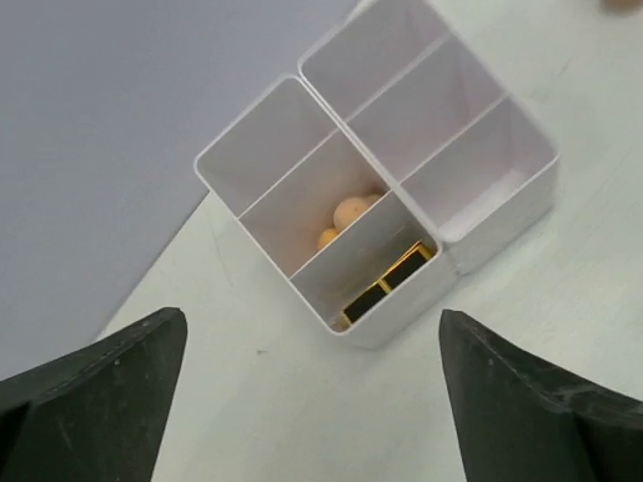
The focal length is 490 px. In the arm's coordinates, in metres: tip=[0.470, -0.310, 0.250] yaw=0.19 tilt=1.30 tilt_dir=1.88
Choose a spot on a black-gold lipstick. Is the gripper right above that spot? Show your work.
Black-gold lipstick: pixel (387, 282)
Spot straight below the gripper: (458, 404)
Offset right in the picture ≈ -0.036 m
Offset up in the picture ≈ 0.083 m
Picture right, in the arm's axes = (cos(yaw), sin(yaw)) = (cos(0.19), sin(0.19)) = (0.982, 0.189)
Picture up, in the arm's axes = (-sin(yaw), cos(yaw)) = (-0.189, 0.982)
Move = offset right · picture right + offset up · picture up = -0.036 · (0.982, 0.189) + 0.083 · (-0.189, 0.982) = (-0.051, 0.075) m
Target = tip + move = (0.470, -0.310) + (-0.051, 0.075) = (0.419, -0.235) m
Length of the move = √((-0.051)² + 0.075²) = 0.091 m
Lined up (within 0.02 m)? 0.091 ≥ 0.02, so no
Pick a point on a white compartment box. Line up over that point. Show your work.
White compartment box: pixel (506, 205)
Spot straight below the gripper: (458, 404)
Offset right in the picture ≈ 0.054 m
Offset up in the picture ≈ 0.115 m
Picture right, in the arm's axes = (cos(yaw), sin(yaw)) = (cos(0.19), sin(0.19)) = (0.982, 0.189)
Picture up, in the arm's axes = (-sin(yaw), cos(yaw)) = (-0.189, 0.982)
Move = offset right · picture right + offset up · picture up = 0.054 · (0.982, 0.189) + 0.115 · (-0.189, 0.982) = (0.031, 0.123) m
Target = tip + move = (0.470, -0.310) + (0.031, 0.123) = (0.501, -0.187) m
Length of the move = √(0.031² + 0.123²) = 0.127 m
Lined up to begin with (within 0.02 m)? 0.127 ≥ 0.02, so no
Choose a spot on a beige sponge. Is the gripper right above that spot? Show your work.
Beige sponge: pixel (350, 215)
Spot straight below the gripper: (458, 404)
Offset right in the picture ≈ -0.054 m
Offset up in the picture ≈ 0.129 m
Picture right, in the arm's axes = (cos(yaw), sin(yaw)) = (cos(0.19), sin(0.19)) = (0.982, 0.189)
Picture up, in the arm's axes = (-sin(yaw), cos(yaw)) = (-0.189, 0.982)
Move = offset right · picture right + offset up · picture up = -0.054 · (0.982, 0.189) + 0.129 · (-0.189, 0.982) = (-0.077, 0.116) m
Target = tip + move = (0.470, -0.310) + (-0.077, 0.116) = (0.393, -0.194) m
Length of the move = √((-0.077)² + 0.116²) = 0.139 m
Lined up (within 0.02 m)? 0.139 ≥ 0.02, so no
